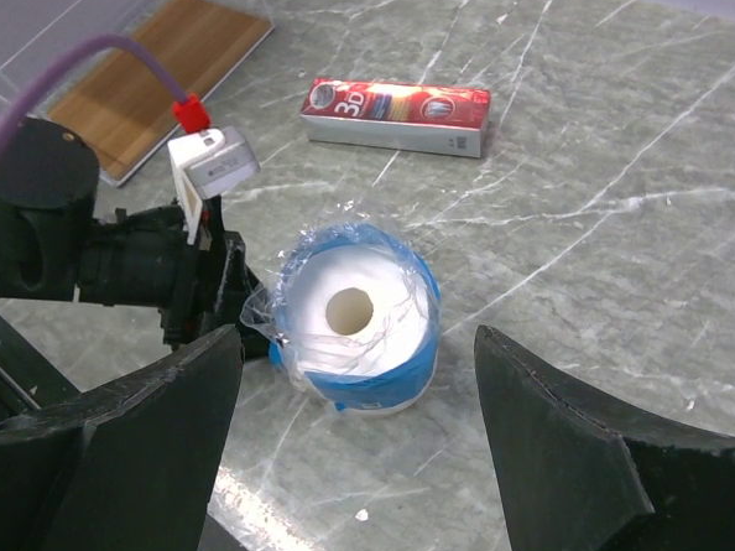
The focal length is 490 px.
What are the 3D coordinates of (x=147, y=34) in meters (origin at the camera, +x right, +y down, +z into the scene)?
(-0.311, -0.342, 0.687)

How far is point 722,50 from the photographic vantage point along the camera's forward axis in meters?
0.506

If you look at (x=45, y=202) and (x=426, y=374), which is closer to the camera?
(x=45, y=202)

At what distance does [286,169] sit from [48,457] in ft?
1.651

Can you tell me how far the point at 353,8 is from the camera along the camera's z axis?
0.650 meters

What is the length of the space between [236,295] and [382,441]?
6.67 inches

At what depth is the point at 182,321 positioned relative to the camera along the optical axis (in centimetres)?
32.7

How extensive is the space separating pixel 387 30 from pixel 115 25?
405 mm

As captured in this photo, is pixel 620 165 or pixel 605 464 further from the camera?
pixel 620 165

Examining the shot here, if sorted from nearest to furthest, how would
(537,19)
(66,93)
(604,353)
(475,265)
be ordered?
(604,353) → (475,265) → (537,19) → (66,93)

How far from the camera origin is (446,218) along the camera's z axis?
0.476m

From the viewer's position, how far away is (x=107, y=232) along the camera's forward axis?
305 mm

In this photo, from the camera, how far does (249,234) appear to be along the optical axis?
512 mm

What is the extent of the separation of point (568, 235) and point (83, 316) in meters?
0.491

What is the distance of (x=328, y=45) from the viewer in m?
0.624

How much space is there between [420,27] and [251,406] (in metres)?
0.492

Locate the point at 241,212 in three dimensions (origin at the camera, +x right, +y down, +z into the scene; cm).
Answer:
(-13.6, -6.8, 52.7)

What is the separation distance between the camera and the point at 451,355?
0.414 meters

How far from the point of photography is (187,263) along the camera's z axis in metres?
0.315

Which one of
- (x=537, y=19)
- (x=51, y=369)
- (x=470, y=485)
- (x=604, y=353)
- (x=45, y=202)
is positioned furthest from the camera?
(x=537, y=19)

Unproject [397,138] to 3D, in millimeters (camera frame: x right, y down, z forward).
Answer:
(31, -143, 505)

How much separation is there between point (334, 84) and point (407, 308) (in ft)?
1.054

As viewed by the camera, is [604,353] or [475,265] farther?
[475,265]
